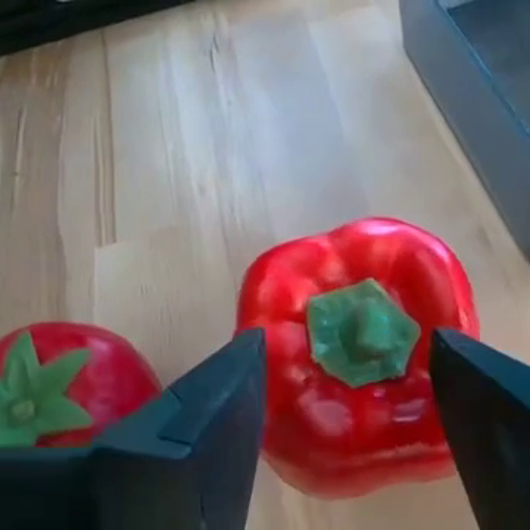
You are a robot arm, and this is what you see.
1. Which direction, left or right, in the image should the tomato at (31, 386) be carried to place it onto the red bell pepper at (358, 354)?
right
2. Seen from the reverse side of a transparent slide of this photo, which side of the red bell pepper at (358, 354) is the tomato at (31, 386) on: left or right?
right
